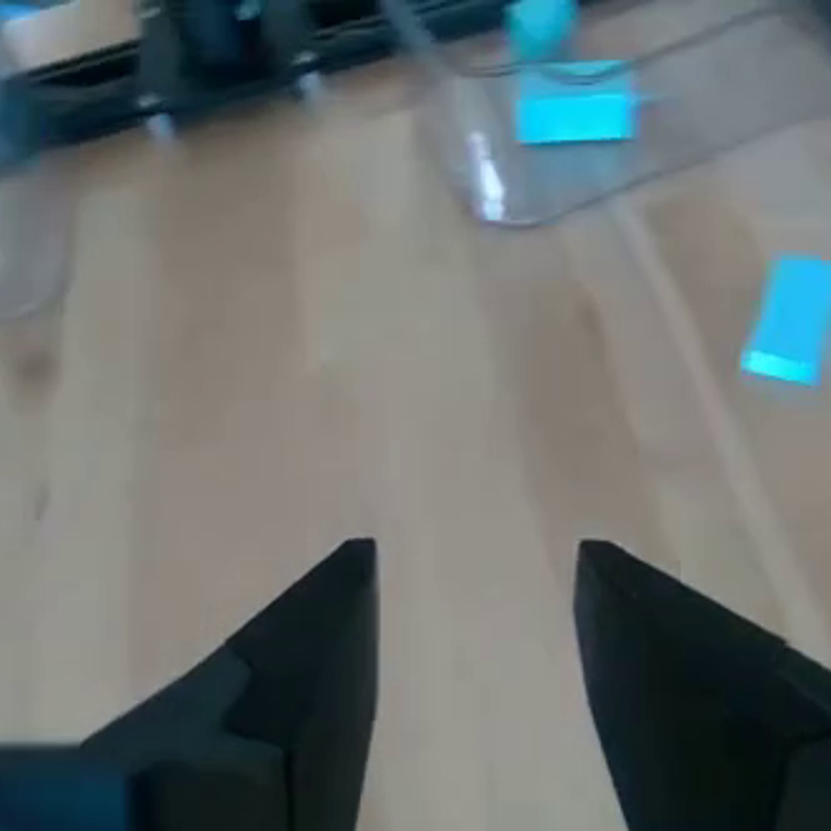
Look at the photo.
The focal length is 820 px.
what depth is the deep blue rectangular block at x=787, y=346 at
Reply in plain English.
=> 0.365 metres.
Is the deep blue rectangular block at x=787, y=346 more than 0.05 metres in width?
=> No
